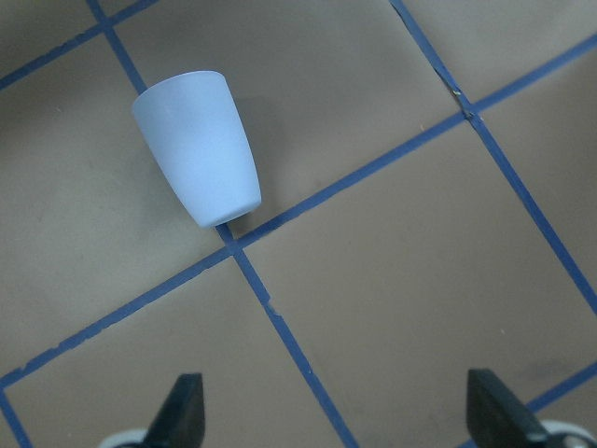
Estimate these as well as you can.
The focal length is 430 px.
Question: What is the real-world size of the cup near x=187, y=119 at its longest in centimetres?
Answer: 11.1

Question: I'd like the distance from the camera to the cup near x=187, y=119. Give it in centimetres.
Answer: 31.5

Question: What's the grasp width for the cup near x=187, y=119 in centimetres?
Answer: 6.9

